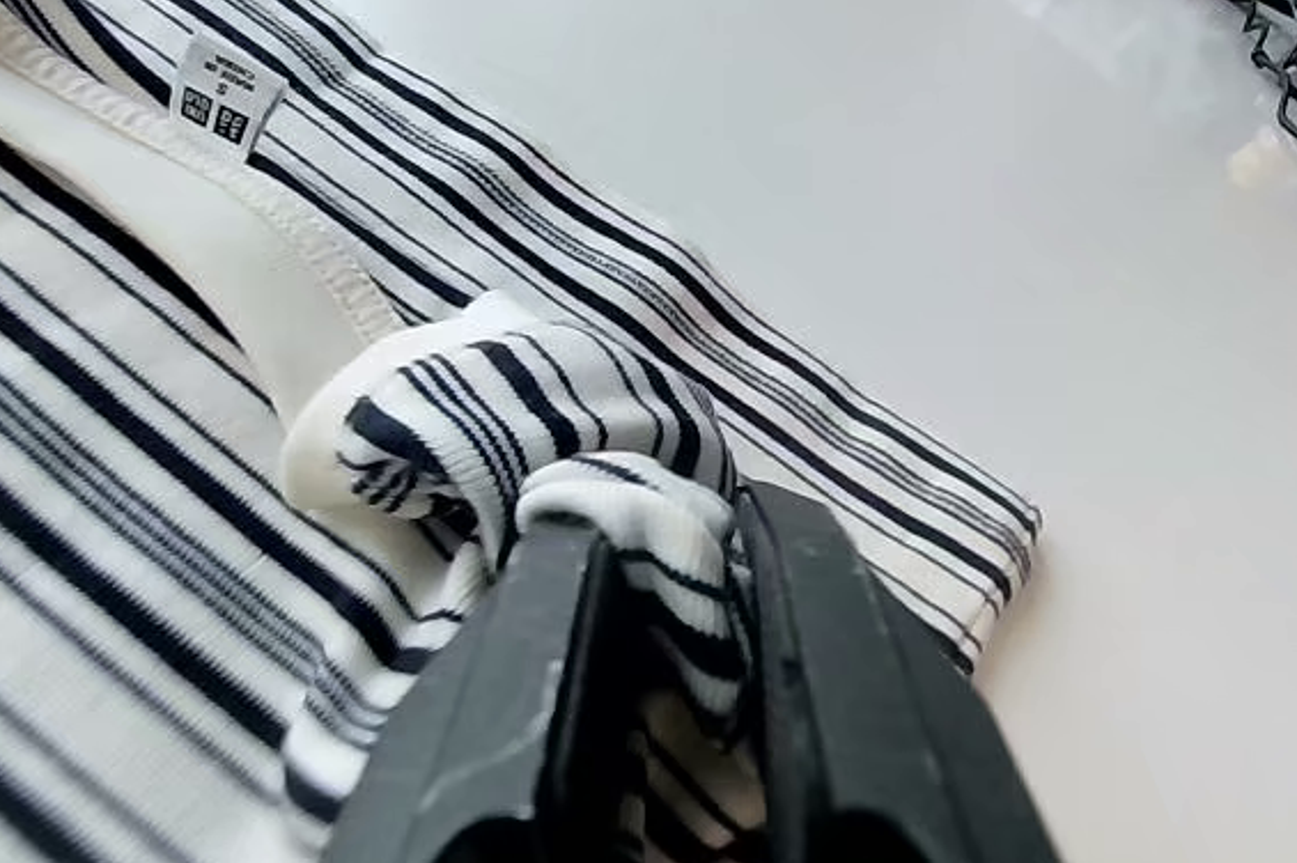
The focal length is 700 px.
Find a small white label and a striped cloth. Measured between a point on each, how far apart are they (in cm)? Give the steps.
Small white label: at (223, 95), depth ≈ 14.7 cm
Striped cloth: at (157, 607), depth ≈ 9.3 cm
Difference across the image ≈ 10.1 cm
Depth difference = 14.7 - 9.3 = 5.4 cm
Total distance = sqrt(difference across the image^2 + depth difference^2) = sqrt(10.1^2 + 5.4^2) = 11.5 cm
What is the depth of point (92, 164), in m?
0.122
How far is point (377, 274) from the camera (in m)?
0.139
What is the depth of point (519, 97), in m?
0.188
